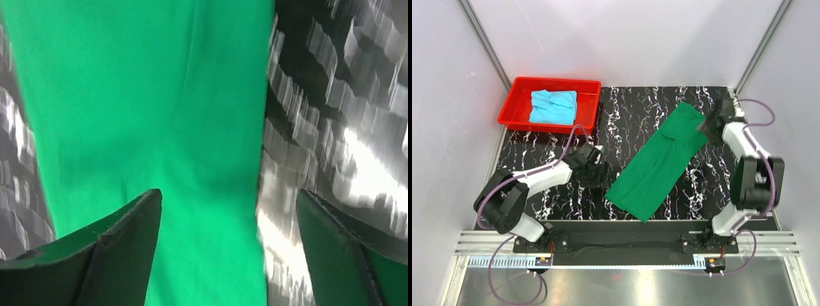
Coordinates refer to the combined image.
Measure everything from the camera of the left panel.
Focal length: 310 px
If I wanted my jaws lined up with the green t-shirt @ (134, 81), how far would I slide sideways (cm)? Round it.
7 centimetres to the left
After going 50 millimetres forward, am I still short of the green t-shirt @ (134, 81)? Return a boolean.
true
